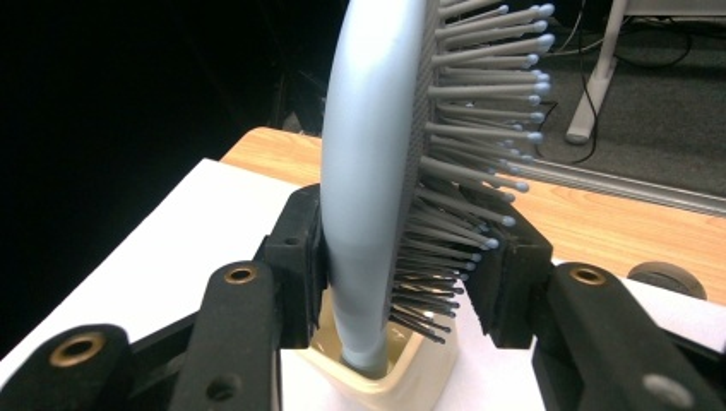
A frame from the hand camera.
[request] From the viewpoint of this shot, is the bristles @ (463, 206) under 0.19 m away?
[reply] yep
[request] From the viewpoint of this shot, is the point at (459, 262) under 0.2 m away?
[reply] yep
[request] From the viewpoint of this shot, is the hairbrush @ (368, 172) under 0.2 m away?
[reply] yep
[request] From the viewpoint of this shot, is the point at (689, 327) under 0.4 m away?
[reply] yep
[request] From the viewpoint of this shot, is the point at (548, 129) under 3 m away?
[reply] yep
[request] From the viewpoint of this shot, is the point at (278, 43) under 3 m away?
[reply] yep
